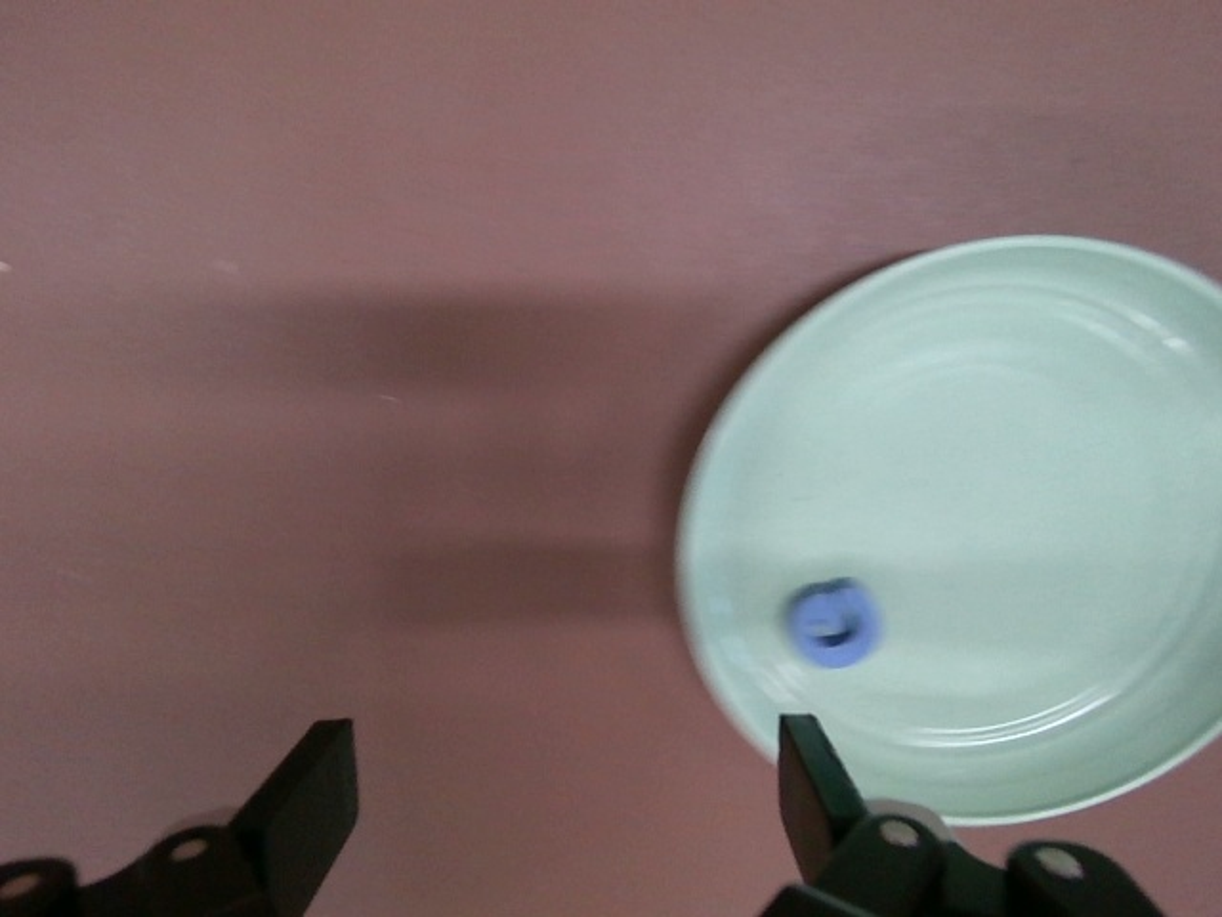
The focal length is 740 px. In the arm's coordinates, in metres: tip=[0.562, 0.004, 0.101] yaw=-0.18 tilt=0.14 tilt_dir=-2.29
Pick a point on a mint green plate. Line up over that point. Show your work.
Mint green plate: at (991, 440)
Spot straight below the gripper: (602, 560)
Error right in the picture ≈ 0.131 m
Error up in the picture ≈ 0.044 m
Picture right, in the arm's axes = (cos(yaw), sin(yaw)) = (cos(-0.18), sin(-0.18)) = (0.984, -0.179)
Picture up, in the arm's axes = (-sin(yaw), cos(yaw)) = (0.179, 0.984)
Move = error right × picture right + error up × picture up = 0.131 × (0.984, -0.179) + 0.044 × (0.179, 0.984) = (0.137, 0.020) m
Goal = tip + move = (0.562, 0.004) + (0.137, 0.020) = (0.699, 0.024) m
Length of the move = √(0.137² + 0.020²) = 0.138 m
Lined up already (within 0.02 m)? 0.138 ≥ 0.02, so no
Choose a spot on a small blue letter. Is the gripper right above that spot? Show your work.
Small blue letter: at (837, 621)
Spot straight below the gripper: (602, 560)
Error right in the picture ≈ 0.083 m
Error up in the picture ≈ -0.019 m
Picture right, in the arm's axes = (cos(yaw), sin(yaw)) = (cos(-0.18), sin(-0.18)) = (0.984, -0.179)
Picture up, in the arm's axes = (-sin(yaw), cos(yaw)) = (0.179, 0.984)
Move = error right × picture right + error up × picture up = 0.083 × (0.984, -0.179) + (-0.019) × (0.179, 0.984) = (0.078, -0.034) m
Goal = tip + move = (0.562, 0.004) + (0.078, -0.034) = (0.640, -0.030) m
Length of the move = √(0.078² + (-0.034)²) = 0.085 m
Lined up (within 0.02 m)? 0.085 ≥ 0.02, so no
